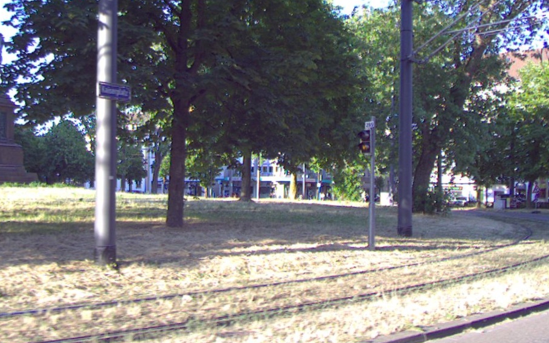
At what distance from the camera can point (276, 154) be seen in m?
17.5

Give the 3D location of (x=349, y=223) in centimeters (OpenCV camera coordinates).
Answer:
(232, 160, 1953)

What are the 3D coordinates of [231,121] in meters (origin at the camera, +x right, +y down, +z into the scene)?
(-1.32, -1.43, 17.59)

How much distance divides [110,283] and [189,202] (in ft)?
51.9

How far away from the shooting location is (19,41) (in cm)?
1086

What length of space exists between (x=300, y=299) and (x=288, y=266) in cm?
314

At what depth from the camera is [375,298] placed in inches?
335

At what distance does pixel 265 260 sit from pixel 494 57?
822 inches

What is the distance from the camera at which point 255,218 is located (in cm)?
1854

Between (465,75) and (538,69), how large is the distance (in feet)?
102

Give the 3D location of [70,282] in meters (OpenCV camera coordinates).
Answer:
(-2.98, 1.57, 8.34)

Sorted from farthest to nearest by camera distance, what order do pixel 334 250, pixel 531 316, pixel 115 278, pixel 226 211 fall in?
pixel 226 211 → pixel 334 250 → pixel 115 278 → pixel 531 316

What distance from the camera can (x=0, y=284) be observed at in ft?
25.6

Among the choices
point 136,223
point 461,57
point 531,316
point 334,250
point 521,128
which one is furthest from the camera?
point 521,128

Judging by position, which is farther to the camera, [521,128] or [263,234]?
[521,128]

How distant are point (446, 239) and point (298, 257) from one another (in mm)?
7555

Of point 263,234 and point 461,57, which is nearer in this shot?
point 263,234

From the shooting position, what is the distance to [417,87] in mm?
28090

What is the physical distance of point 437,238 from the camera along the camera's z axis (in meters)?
18.1

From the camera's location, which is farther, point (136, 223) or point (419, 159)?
point (419, 159)

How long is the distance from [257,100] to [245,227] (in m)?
3.25

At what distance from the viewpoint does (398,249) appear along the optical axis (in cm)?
1510

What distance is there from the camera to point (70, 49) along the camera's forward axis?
13467 mm
